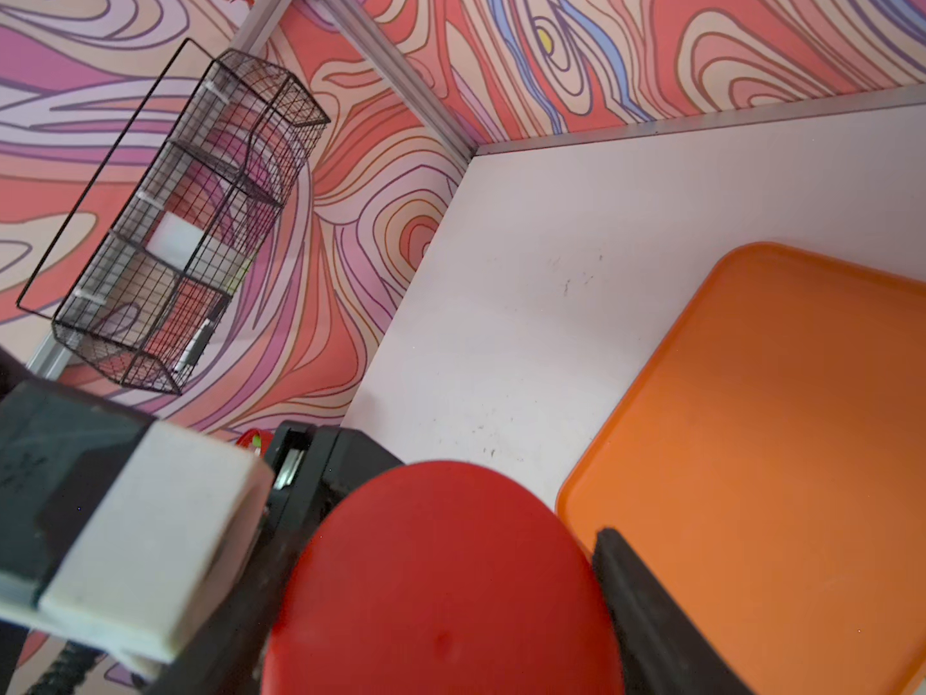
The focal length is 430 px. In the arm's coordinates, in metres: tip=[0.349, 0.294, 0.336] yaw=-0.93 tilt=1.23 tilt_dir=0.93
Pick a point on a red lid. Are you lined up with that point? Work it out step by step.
Red lid: pixel (437, 591)
Going straight down, the gripper lands at: (455, 554)
Offset right in the picture ≈ 0.008 m, ignoring height (the point only appears left of the landing spot because of the viewpoint)
Offset up in the picture ≈ -0.008 m
Picture right, in the arm's axes = (cos(yaw), sin(yaw)) = (cos(-0.93), sin(-0.93)) = (0.598, -0.802)
Picture up, in the arm's axes = (-sin(yaw), cos(yaw)) = (0.802, 0.598)
Move = offset right · picture right + offset up · picture up = 0.008 · (0.598, -0.802) + (-0.008) · (0.802, 0.598) = (-0.002, -0.011) m
New position = tip + move = (0.349, 0.294) + (-0.002, -0.011) = (0.347, 0.283) m
Distance to move = √((-0.002)² + (-0.011)²) = 0.011 m
Lined up (within 0.02 m)? 0.011 < 0.02, so yes
